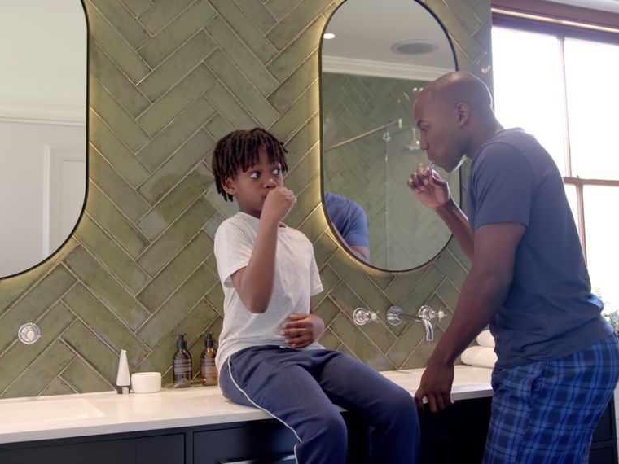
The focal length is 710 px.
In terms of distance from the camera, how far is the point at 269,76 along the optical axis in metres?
2.41

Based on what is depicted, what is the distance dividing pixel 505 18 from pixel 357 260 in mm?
1407

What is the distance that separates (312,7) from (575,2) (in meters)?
1.44

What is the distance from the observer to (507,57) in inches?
125

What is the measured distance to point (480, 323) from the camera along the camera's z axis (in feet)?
5.32

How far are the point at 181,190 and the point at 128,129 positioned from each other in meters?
0.25

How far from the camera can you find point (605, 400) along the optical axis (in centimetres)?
162

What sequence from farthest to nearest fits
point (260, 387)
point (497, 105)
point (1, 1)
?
point (497, 105) → point (1, 1) → point (260, 387)

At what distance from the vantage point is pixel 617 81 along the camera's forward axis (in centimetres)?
341

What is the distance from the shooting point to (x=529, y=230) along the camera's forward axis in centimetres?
162

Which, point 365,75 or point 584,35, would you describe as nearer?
point 365,75

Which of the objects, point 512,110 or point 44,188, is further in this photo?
point 512,110

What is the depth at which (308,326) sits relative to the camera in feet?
6.16

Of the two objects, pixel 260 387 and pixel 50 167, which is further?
pixel 50 167

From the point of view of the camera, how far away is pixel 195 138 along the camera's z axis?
2272 mm

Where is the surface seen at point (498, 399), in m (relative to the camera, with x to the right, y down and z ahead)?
(0.44, 0.39, 1.66)

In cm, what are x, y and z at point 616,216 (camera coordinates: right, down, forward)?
(145, -7, 332)

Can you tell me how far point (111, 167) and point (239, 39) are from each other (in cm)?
62

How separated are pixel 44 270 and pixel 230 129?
730mm

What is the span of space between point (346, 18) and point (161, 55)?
715 millimetres

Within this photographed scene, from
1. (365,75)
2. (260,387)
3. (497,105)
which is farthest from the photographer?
(497,105)

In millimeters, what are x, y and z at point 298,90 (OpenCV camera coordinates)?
(-38, -490, 2452)

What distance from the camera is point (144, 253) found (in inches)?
85.7
